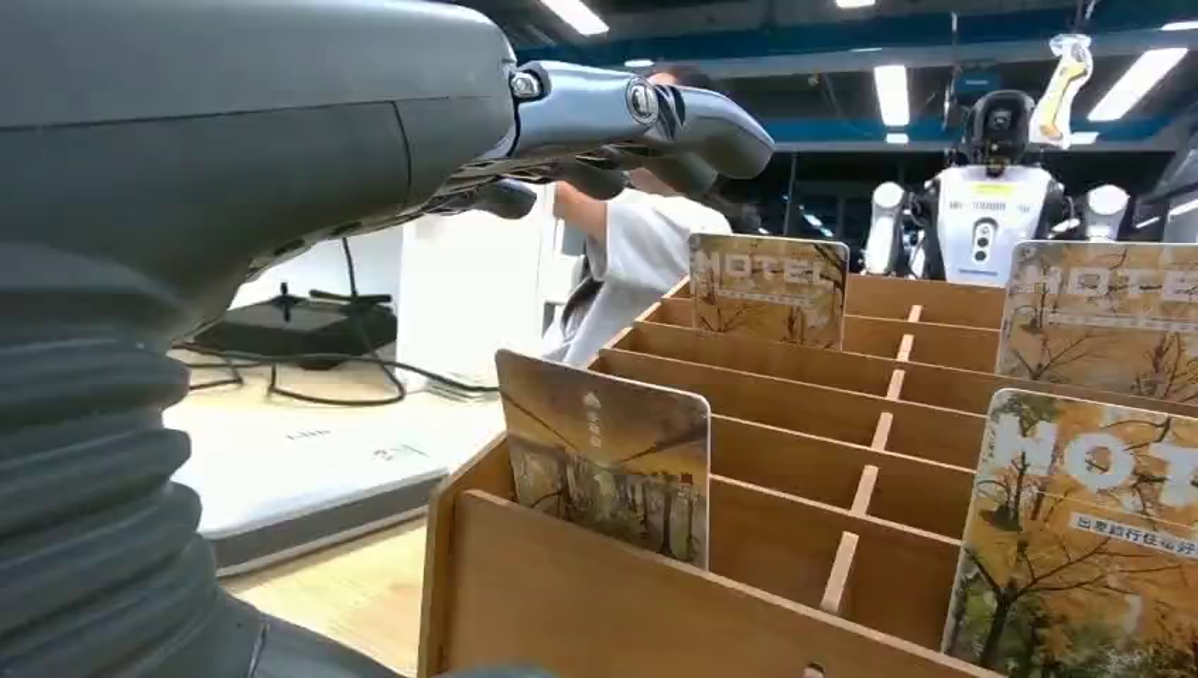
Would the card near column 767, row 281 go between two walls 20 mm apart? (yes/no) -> no
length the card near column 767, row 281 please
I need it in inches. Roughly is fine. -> Looks like 2 in.
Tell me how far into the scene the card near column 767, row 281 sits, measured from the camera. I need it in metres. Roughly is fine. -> Looks like 0.18 m.
